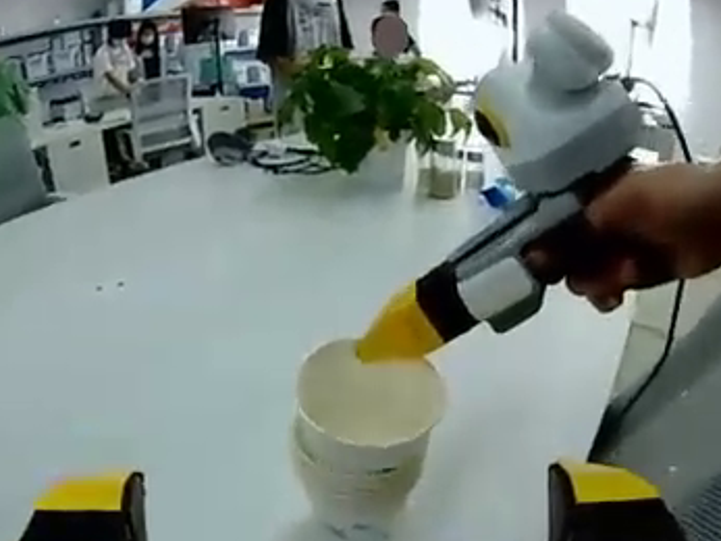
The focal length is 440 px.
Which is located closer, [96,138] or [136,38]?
[96,138]

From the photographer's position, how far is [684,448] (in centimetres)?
23.5

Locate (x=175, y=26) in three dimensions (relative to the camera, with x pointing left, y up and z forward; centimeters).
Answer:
(223.1, 298.7, 442.2)

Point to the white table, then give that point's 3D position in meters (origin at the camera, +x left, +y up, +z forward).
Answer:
(123,331), at (0.281, -0.074, 0.466)

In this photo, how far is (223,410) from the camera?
0.37 meters

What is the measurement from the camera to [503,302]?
0.18 m

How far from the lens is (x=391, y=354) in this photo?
21.0cm

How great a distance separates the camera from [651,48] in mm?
2191

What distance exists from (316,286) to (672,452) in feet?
1.47

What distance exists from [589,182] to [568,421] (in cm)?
26.0

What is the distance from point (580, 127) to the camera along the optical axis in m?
0.17

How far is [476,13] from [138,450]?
219.9 cm

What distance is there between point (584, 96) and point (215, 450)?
35.2 centimetres

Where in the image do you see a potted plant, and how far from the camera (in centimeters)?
(375,111), 77.9 centimeters

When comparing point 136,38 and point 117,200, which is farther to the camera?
point 136,38

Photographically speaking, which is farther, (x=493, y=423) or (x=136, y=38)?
(x=136, y=38)

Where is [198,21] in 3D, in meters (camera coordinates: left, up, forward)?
(1.508, 2.345, 3.463)

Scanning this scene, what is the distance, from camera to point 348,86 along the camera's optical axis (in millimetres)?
776

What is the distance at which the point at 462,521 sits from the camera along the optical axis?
27.2cm
